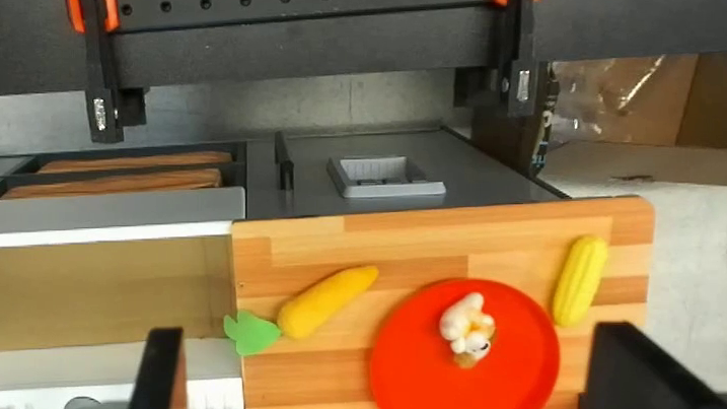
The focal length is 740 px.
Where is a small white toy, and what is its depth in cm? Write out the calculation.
Position in the image: (465, 327)
Endpoints: (454, 303), (485, 354)
Apparent size = sqrt((485 - 454)^2 + (354 - 303)^2) = 60 px
True size: about 5.5 cm
Distance from the camera = focal length * true size / apparent size = 740 * 5.5 / 60 = 67.8 cm
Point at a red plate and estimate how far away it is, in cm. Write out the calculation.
Position in the image: (426, 402)
Endpoints: (368, 364), (559, 364)
Apparent size = 559 - 368 = 191 px
True size: about 18.2 cm
Distance from the camera = focal length * true size / apparent size = 740 * 18.2 / 191 = 70.5 cm
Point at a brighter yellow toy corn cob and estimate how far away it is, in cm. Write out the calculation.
Position in the image: (579, 279)
Endpoints: (564, 327), (594, 235)
Apparent size = sqrt((594 - 564)^2 + (327 - 235)^2) = 97 px
True size: about 9.0 cm
Distance from the camera = focal length * true size / apparent size = 740 * 9.0 / 97 = 68.7 cm
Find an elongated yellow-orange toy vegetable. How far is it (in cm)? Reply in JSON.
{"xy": [328, 299], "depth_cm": 70.6}
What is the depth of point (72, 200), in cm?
86.1
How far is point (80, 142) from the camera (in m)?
1.29
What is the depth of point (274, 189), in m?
0.85
